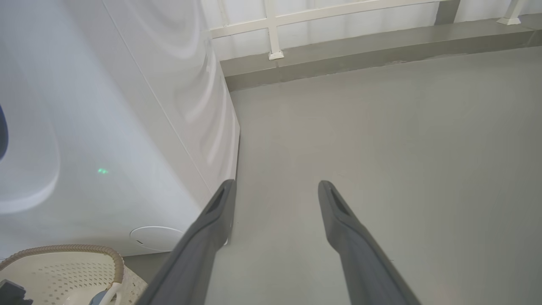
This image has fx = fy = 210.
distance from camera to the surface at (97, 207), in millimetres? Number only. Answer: 367
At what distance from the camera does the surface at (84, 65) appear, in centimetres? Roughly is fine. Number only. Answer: 19
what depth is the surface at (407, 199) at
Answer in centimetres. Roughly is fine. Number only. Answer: 51
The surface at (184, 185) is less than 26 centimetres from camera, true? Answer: Nope
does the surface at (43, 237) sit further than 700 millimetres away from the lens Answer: Nope
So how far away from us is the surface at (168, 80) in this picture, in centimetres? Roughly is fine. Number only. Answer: 30
